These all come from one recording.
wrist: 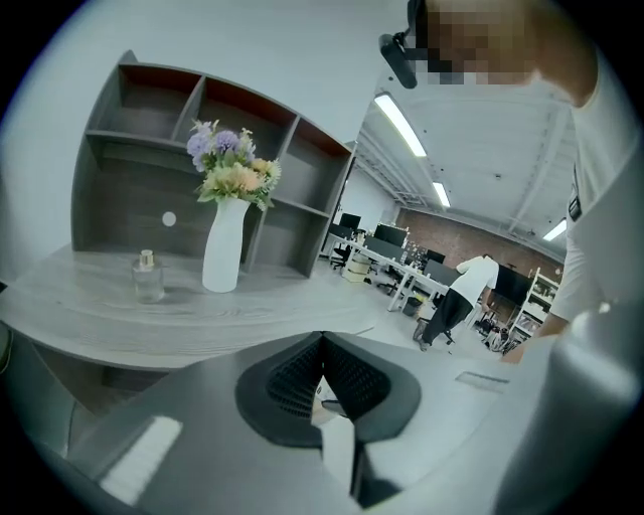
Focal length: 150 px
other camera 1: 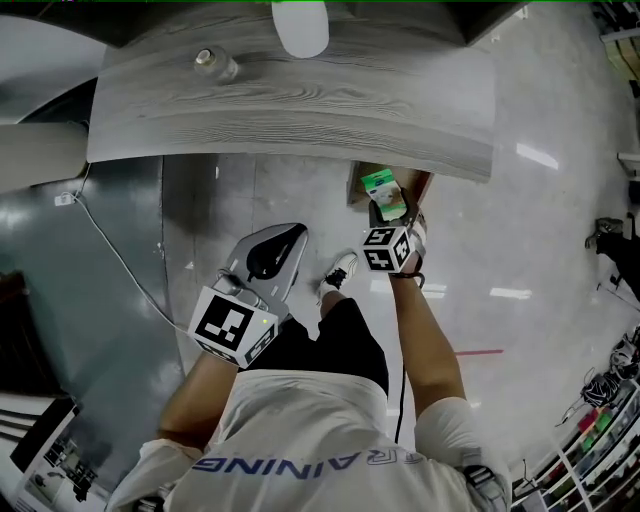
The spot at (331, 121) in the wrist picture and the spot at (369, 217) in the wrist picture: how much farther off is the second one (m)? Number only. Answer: 4.02
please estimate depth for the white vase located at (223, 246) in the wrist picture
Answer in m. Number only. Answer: 0.32
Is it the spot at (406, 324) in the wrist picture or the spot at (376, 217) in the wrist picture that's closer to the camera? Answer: spot at (406, 324) in the wrist picture
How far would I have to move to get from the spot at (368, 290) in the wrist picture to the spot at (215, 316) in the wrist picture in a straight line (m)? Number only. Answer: 3.03
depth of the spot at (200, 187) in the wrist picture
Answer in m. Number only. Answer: 0.27
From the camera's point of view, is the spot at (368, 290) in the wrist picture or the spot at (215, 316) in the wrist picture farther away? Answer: spot at (368, 290) in the wrist picture
